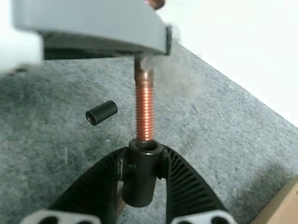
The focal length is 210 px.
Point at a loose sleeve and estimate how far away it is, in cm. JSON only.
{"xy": [101, 112], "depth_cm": 23.6}
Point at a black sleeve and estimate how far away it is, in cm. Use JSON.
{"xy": [140, 175], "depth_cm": 11.5}
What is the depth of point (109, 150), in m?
0.222
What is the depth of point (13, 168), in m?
0.177
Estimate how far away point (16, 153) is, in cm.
18.5
